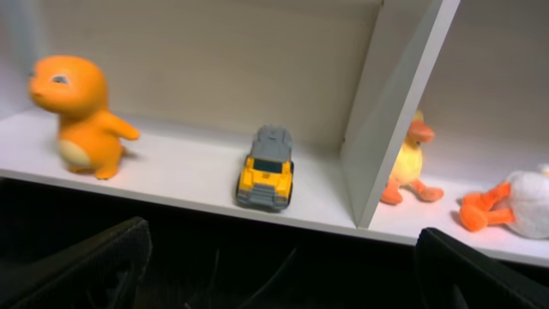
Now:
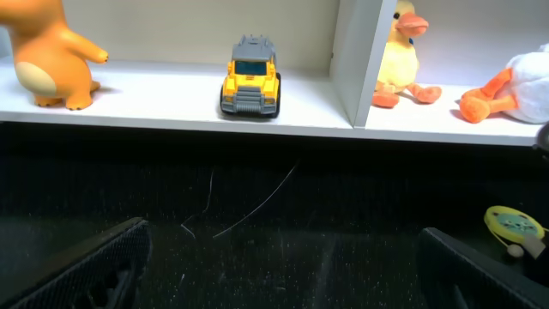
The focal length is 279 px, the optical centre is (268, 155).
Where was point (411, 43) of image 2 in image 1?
[418, 144]
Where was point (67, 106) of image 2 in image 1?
[95, 176]
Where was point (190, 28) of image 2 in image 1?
[214, 99]
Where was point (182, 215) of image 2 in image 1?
[187, 291]
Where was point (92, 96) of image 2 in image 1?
[118, 164]
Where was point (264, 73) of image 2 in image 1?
[280, 171]
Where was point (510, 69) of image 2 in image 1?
[509, 185]
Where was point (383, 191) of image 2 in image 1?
[380, 283]
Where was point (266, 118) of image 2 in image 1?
[276, 210]
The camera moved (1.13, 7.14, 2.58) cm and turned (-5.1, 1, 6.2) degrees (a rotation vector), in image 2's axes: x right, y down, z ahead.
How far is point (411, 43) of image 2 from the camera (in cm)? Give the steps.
Match in image 1: (418, 144)
Lens distortion: small
Without the rotation = (418, 144) rotated by (5.1, -1, -6.2) degrees = (410, 103)
Parallax in y = 103 − 43 = 60 px
Pixels from centre = 103 − 155 = -52 px
Depth = (focal length × move down − pixels from centre × move ahead) ÷ parallax = (279 × 7.14 − (-52) × 2.58) ÷ 60 = (1992.06 − (-134.16)) ÷ 60 = 2126.22 ÷ 60 = 35.4 cm
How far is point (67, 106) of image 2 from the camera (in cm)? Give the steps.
Match in image 1: (95, 176)
Lens distortion: small
Without the rotation = (95, 176) rotated by (5.1, -1, -6.2) degrees = (91, 170)
Parallax in y = 170 − 106 = 64 px
Pixels from centre = 170 − 155 = 15 px
Depth = (focal length × move down − pixels from centre × move ahead) ÷ parallax = (279 × 7.14 − 15 × 2.58) ÷ 64 = (1992.06 − 38.7) ÷ 64 = 1953.36 ÷ 64 = 30.5 cm
